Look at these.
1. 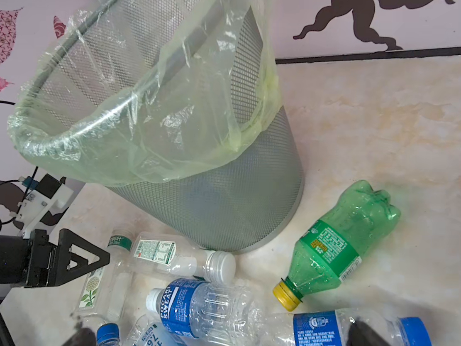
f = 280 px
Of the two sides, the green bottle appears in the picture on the right.
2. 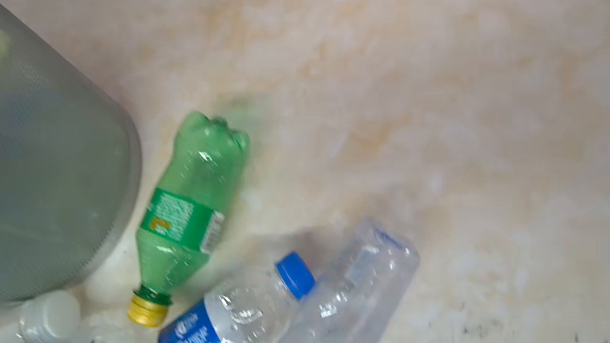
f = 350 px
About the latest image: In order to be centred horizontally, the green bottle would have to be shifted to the right.
